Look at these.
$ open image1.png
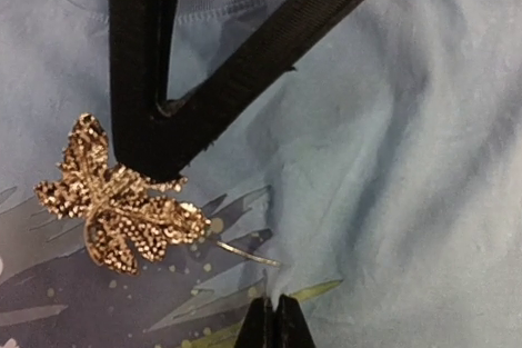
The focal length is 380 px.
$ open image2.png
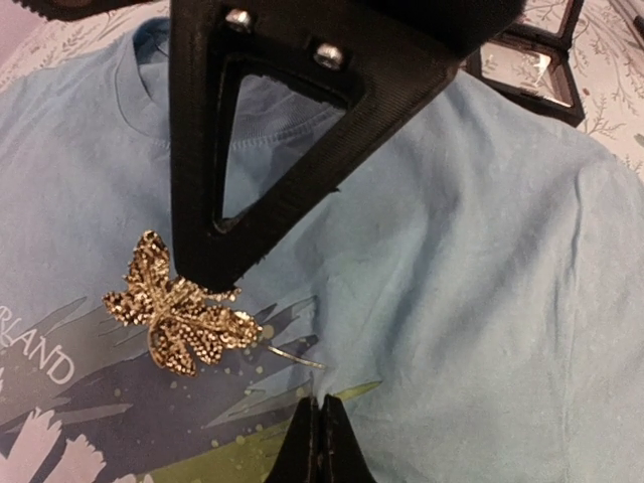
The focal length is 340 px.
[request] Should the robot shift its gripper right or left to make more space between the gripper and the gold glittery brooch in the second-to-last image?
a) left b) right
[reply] b) right
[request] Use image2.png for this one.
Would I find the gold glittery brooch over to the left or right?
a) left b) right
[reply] a) left
